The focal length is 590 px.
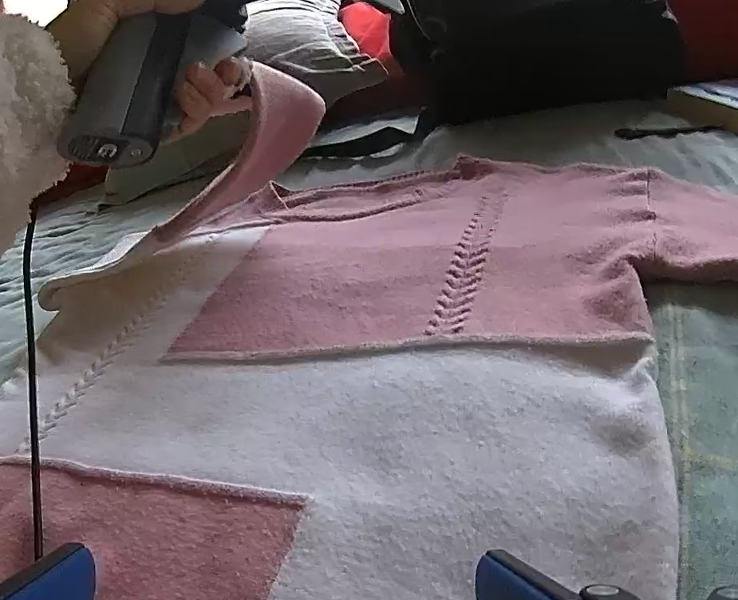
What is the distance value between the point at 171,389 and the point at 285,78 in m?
0.244

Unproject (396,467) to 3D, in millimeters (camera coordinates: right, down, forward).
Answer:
(12, 67, 236)

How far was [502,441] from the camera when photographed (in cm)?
23.3

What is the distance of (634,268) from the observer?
310 millimetres

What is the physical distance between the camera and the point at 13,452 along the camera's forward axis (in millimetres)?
306

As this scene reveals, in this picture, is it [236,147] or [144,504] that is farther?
[236,147]

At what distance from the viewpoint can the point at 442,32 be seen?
0.599 meters

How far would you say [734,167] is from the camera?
1.500 ft

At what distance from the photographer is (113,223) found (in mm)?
731

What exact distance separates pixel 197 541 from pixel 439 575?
10.1cm

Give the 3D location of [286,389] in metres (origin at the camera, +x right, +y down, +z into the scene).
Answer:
(-0.042, 0.045, 0.298)

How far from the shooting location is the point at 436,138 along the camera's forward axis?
66.4cm

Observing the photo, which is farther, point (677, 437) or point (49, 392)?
point (49, 392)

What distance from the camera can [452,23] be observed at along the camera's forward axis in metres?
0.596

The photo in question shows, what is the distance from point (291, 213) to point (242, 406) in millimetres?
268

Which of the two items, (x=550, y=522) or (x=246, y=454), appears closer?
(x=550, y=522)

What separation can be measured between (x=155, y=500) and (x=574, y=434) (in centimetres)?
18.5
